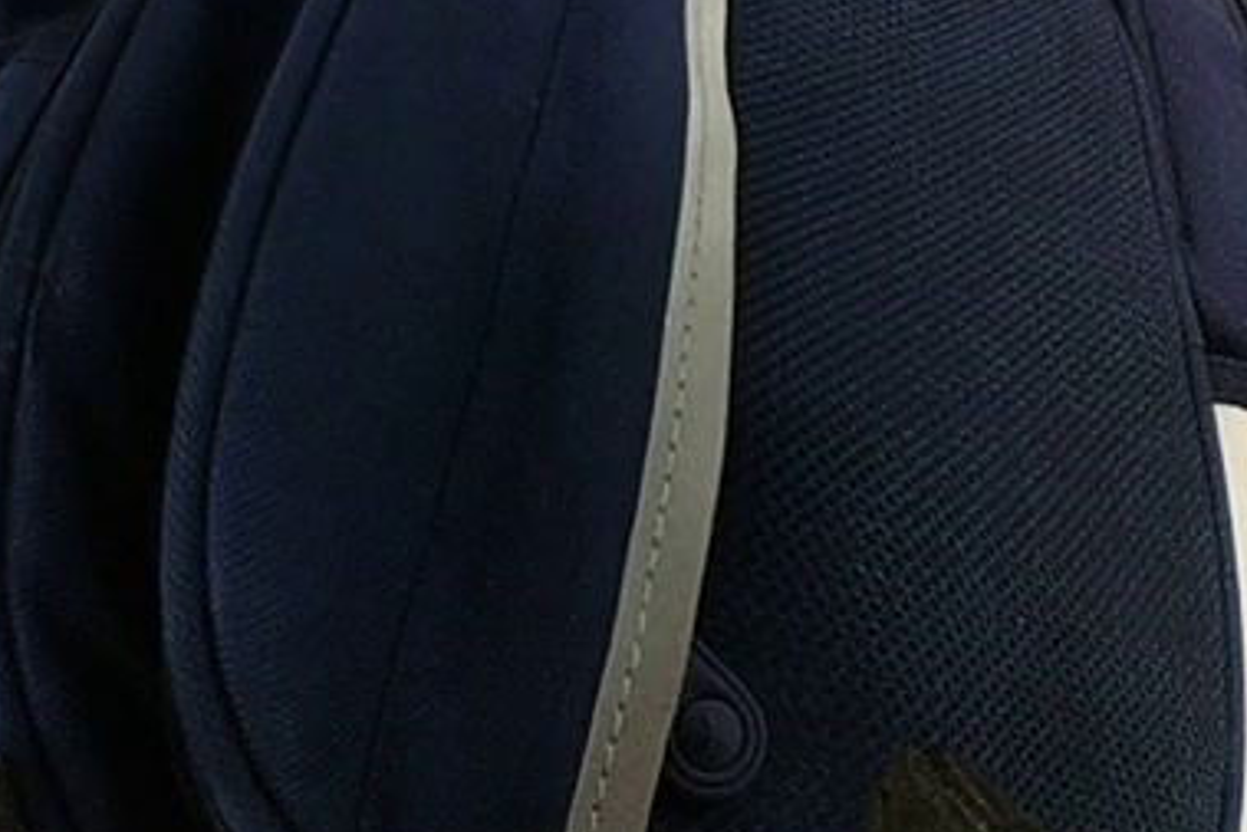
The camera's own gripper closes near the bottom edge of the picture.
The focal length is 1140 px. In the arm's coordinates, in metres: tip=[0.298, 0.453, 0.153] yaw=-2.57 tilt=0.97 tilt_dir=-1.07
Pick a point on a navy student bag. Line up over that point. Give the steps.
Navy student bag: pixel (564, 287)
Spot straight below the gripper: (477, 816)
Gap right in the image ≈ 0.011 m
Gap up in the image ≈ 0.060 m
Image right, in the arm's axes = (cos(yaw), sin(yaw)) = (cos(-2.57), sin(-2.57)) = (-0.841, -0.541)
Image up, in the arm's axes = (-sin(yaw), cos(yaw)) = (0.541, -0.841)
Move = gap right · image right + gap up · image up = 0.011 · (-0.841, -0.541) + 0.060 · (0.541, -0.841) = (0.023, -0.056) m
Goal = tip + move = (0.298, 0.453) + (0.023, -0.056) = (0.321, 0.397) m
Distance to move = √(0.023² + (-0.056)²) = 0.061 m
Lined up before moving (within 0.02 m)? 0.061 ≥ 0.02, so no
